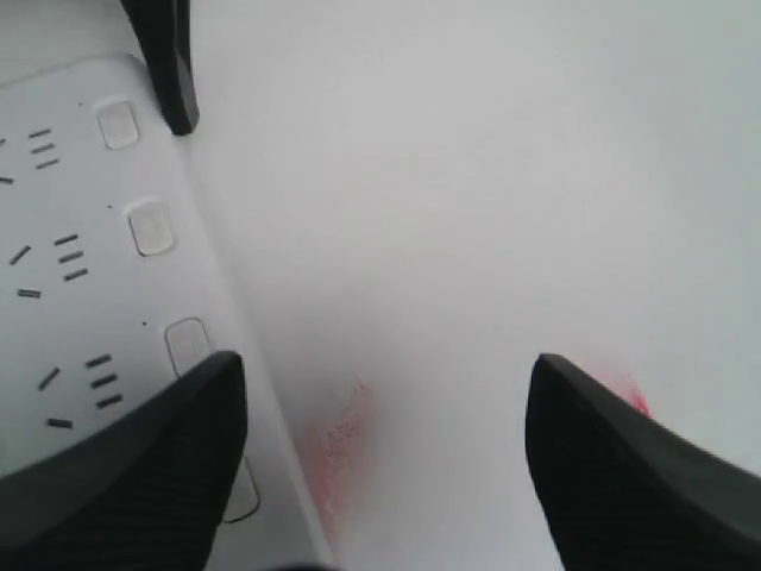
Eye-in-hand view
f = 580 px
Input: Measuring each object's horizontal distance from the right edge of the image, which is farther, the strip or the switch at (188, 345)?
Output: the strip
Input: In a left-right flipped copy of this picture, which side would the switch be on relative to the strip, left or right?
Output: left
